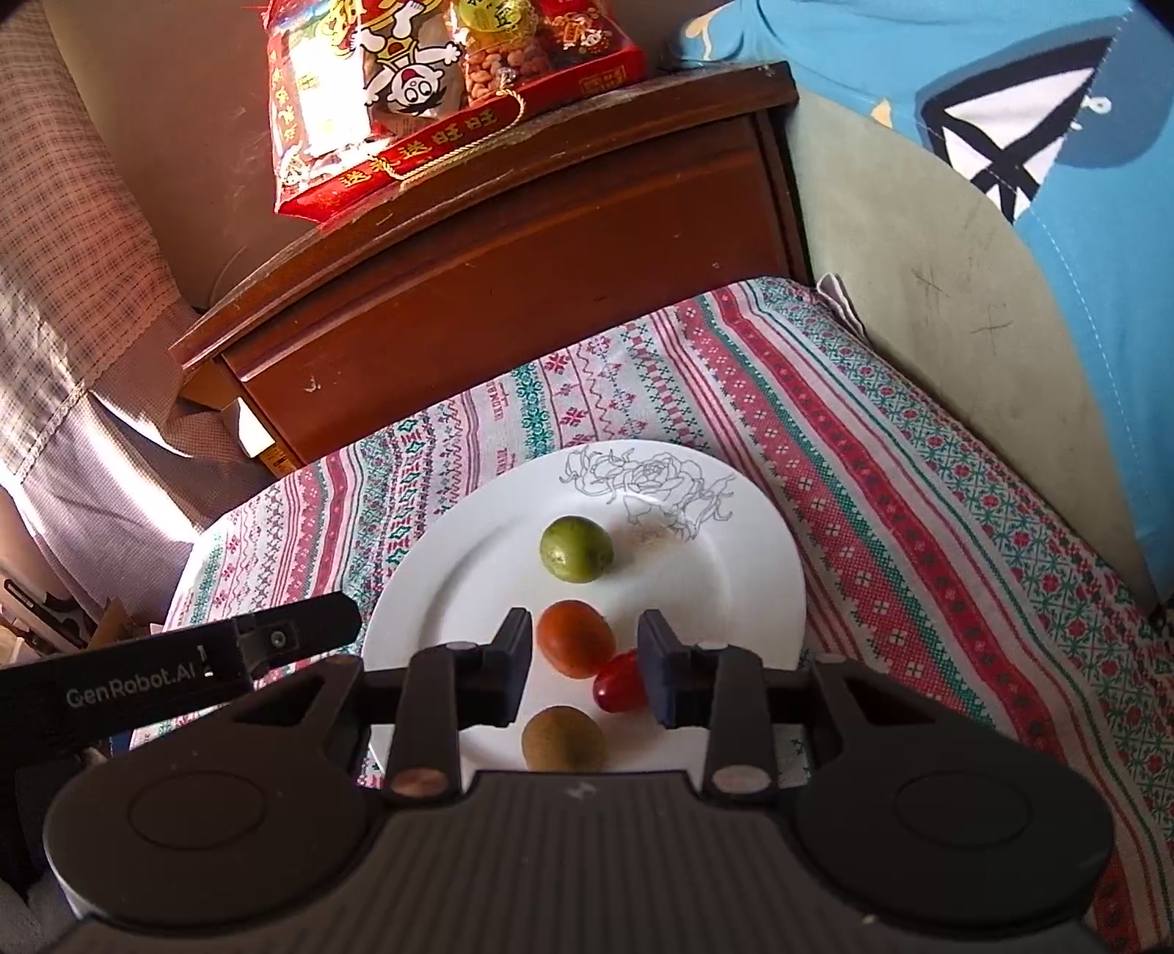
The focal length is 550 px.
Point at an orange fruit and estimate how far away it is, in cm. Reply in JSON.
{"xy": [577, 637], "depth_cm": 20.2}
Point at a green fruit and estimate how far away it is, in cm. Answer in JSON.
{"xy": [577, 549], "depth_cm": 23.8}
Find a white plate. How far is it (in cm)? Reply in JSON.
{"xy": [742, 579], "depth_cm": 21.2}
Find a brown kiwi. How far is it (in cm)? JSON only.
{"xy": [563, 738], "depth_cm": 17.4}
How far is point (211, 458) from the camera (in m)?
0.536
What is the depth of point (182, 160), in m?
0.543
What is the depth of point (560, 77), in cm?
39.6
